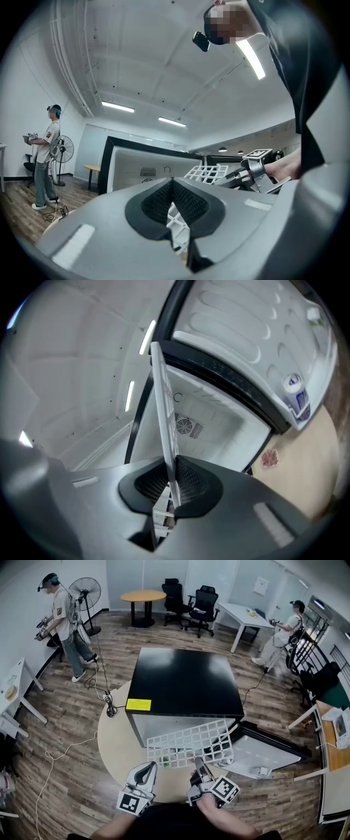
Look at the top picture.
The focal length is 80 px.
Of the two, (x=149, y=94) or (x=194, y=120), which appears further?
(x=194, y=120)

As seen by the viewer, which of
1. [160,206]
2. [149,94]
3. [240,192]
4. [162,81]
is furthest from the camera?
[149,94]

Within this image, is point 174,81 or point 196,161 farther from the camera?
point 174,81

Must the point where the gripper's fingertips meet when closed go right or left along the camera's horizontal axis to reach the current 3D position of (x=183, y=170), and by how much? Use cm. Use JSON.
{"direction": "right", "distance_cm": 4.7}

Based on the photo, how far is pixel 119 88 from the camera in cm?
281.5

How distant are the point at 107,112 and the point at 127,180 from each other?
495.6cm

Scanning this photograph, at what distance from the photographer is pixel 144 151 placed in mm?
238

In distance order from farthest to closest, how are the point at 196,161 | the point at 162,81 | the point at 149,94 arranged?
the point at 149,94, the point at 162,81, the point at 196,161

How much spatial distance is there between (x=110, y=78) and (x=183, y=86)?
2.914 meters

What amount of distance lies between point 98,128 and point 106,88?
1902 millimetres

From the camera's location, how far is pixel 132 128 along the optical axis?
13.502 ft

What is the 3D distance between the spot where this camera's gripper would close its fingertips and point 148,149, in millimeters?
164

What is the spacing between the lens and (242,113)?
9.110 feet

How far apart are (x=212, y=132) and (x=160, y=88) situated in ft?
10.473

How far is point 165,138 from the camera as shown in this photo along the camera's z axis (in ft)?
16.225

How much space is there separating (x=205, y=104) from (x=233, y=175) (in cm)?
395.1

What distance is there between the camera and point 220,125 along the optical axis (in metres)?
3.672

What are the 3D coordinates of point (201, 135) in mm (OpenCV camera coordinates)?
(1565, -182, 4606)

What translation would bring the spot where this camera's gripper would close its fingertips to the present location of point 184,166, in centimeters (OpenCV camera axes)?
(5.0, 11.1, 36.5)

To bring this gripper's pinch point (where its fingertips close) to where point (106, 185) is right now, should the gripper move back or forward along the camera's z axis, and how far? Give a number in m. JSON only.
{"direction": "forward", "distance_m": 0.044}

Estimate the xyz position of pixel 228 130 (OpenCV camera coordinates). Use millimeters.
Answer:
(2365, -379, 3229)

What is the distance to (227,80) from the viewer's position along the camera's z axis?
2.191 meters

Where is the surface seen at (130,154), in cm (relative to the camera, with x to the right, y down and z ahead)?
(-12.9, 4.6, 22.7)

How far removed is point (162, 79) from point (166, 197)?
3.390 metres

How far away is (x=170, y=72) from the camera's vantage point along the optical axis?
2.333m

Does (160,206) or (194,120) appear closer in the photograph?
(160,206)

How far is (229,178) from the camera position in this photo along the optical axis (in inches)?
6.62
